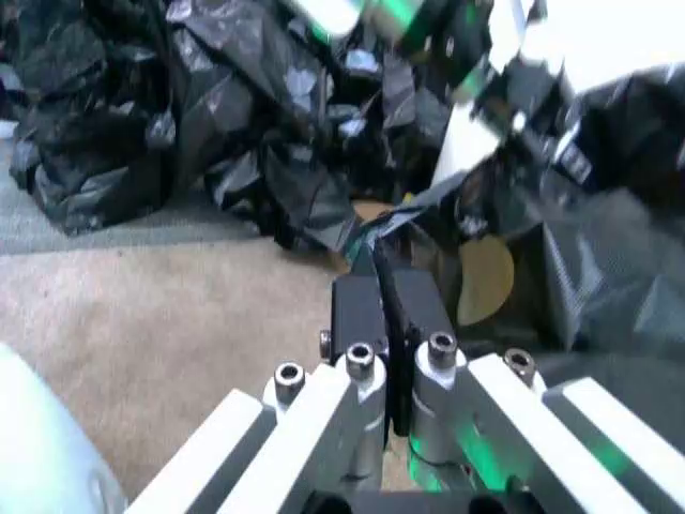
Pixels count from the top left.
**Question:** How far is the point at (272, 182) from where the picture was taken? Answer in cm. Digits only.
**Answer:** 70.7

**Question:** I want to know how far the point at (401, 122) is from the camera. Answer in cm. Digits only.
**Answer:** 72.3

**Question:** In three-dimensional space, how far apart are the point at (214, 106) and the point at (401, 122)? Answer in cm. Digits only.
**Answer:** 38.0

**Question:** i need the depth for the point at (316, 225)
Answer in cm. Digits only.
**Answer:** 65.7

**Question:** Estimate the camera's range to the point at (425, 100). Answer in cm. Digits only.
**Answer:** 74.0

